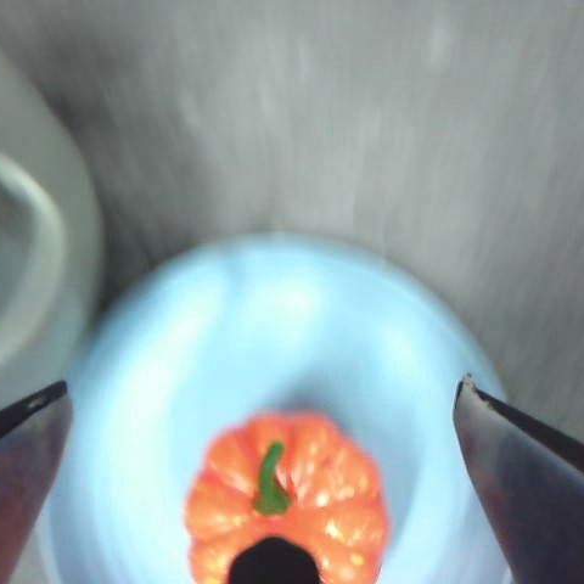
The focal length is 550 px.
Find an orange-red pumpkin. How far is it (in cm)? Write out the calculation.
Position in the image: (285, 499)
Edge pixels: (187, 498), (383, 498)
Size in the image = 383 - 187 = 196 px
Real size ~ 7.2 cm
Depth = focal length * real size / size in the image = 550 * 7.2 / 196 = 20.2 cm
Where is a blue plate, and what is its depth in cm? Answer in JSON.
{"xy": [232, 329], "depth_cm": 27.3}
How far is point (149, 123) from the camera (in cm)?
32.3
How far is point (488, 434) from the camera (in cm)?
11.5
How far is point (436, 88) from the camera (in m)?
0.311
